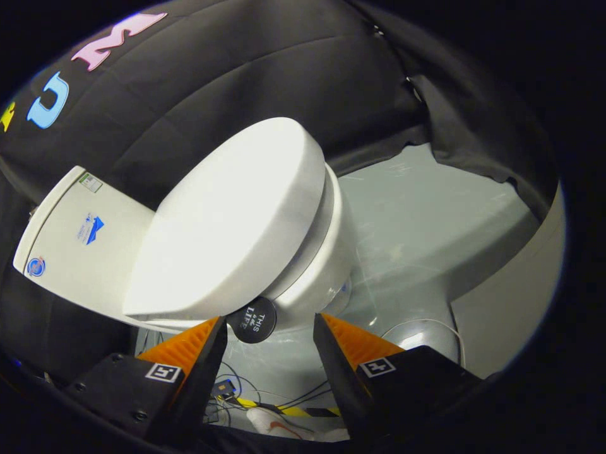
The spot at 154,98 has a depth from the camera of 38 cm.
The spot at 406,124 has a depth from the camera of 66 cm.
The spot at 390,263 has a depth from the camera of 51 cm.
The spot at 421,329 has a depth from the camera of 39 cm.
The spot at 357,344 has a depth from the camera of 9 cm.
The spot at 154,174 has a depth from the camera of 61 cm.
As the crow flies, the spot at 154,98 to the spot at 96,277 is 61 cm.
